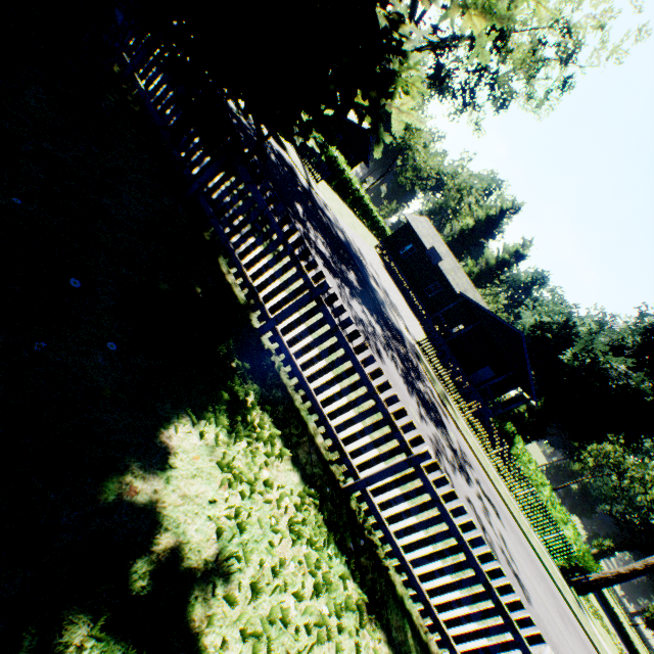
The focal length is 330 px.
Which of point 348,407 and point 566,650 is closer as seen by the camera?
point 348,407

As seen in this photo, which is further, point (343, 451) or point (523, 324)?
point (523, 324)

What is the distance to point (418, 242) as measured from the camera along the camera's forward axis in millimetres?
34875

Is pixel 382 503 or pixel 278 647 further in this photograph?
pixel 382 503

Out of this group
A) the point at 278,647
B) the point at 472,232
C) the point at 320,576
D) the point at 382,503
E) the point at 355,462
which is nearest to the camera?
the point at 278,647

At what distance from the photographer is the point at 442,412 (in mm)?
14641

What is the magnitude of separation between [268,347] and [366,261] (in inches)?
731

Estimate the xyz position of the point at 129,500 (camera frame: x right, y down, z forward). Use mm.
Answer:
(-1322, 1158, 2186)

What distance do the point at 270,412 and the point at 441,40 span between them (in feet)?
84.7

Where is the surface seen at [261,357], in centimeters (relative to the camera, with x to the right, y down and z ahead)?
(-88, 40, 435)

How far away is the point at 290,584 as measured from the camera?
9.48 feet

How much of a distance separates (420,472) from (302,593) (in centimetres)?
193

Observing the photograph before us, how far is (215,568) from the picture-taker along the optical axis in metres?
2.41

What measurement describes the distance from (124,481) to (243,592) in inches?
49.3

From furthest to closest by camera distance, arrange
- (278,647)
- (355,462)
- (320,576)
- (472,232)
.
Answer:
(472,232)
(355,462)
(320,576)
(278,647)

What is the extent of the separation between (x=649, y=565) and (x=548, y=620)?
45.2 ft

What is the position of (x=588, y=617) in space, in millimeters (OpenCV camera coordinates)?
(13249, 14753, 16594)

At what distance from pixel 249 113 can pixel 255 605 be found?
4.57 metres

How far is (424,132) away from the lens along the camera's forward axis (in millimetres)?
67750

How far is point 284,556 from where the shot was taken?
3.00 metres

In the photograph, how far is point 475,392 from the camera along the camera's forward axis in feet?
94.7

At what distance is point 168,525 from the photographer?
2301 mm

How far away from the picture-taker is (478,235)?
61781mm
